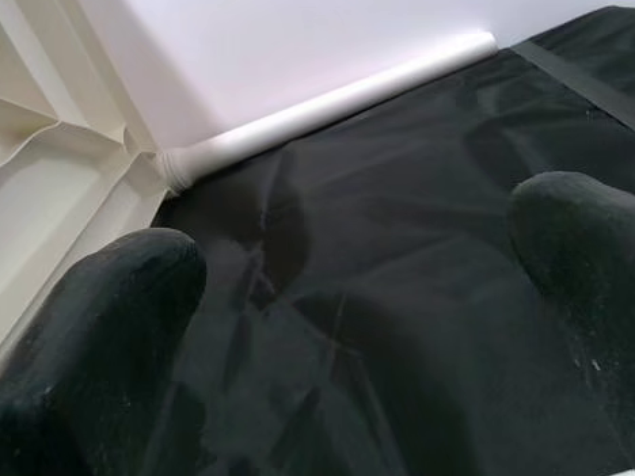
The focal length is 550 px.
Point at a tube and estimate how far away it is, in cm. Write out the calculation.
Location: (185, 166)
Edge pixels: (165, 175), (489, 32)
Size in pixels = √((489 - 165)² + (175 - 32)²) = 354 px
Physical size ≈ 37.7 cm
Depth = focal length · physical size / size in pixels = 550 · 37.7 / 354 = 58.6 cm
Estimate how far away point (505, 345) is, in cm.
21.5
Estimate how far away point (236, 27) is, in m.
0.581
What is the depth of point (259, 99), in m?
0.606
